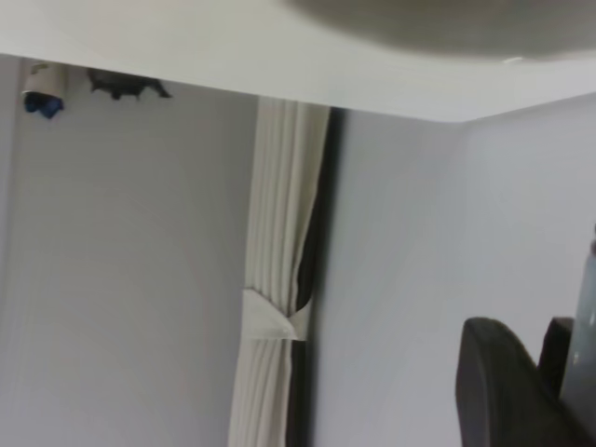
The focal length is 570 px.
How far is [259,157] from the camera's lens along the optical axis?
1.203m

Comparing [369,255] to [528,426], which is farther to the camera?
[369,255]

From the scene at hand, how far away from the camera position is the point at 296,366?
115.2 cm

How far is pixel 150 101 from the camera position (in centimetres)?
130.6

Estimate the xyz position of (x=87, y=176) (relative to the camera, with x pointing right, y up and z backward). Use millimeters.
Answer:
(-485, 120, -1284)

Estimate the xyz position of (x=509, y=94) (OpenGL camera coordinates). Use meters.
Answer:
(0.185, 0.123, -0.519)

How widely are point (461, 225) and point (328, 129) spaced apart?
59.3cm

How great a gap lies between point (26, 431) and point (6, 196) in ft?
1.698

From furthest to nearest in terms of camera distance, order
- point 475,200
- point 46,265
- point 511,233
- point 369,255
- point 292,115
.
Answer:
point 46,265, point 292,115, point 369,255, point 475,200, point 511,233

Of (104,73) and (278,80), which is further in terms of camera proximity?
(104,73)

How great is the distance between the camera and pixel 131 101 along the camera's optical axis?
4.264 ft

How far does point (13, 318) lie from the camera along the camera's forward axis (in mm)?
1257

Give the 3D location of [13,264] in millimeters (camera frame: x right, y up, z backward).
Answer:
(-635, -76, -1259)

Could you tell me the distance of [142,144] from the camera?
1304 mm

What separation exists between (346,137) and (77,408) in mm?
838

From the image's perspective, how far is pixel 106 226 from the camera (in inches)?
50.76

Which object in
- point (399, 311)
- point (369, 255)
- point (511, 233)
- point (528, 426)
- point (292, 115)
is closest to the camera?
point (528, 426)

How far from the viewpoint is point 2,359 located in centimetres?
125.2

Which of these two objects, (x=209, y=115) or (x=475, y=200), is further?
(x=209, y=115)

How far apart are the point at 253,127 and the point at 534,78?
94.2cm

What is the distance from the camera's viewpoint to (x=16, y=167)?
1263 millimetres

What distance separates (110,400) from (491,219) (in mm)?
1020

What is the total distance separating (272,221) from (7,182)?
1.962ft
